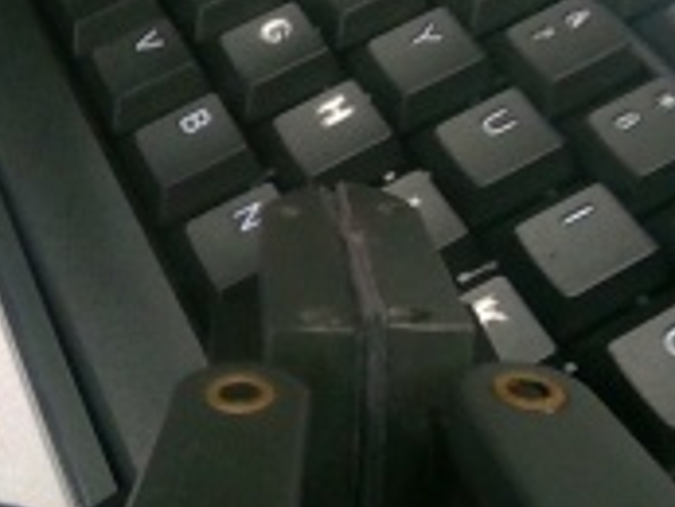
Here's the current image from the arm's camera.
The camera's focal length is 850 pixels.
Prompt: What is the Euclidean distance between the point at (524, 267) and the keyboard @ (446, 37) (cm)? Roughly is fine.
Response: 4 centimetres

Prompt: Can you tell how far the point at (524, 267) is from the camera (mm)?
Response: 114 millimetres

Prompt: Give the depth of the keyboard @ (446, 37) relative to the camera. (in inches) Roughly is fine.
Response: 5 inches

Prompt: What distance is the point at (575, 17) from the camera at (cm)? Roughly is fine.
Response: 13 centimetres

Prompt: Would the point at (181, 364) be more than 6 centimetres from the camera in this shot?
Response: yes

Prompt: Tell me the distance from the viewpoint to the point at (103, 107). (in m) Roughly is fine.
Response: 0.13 metres

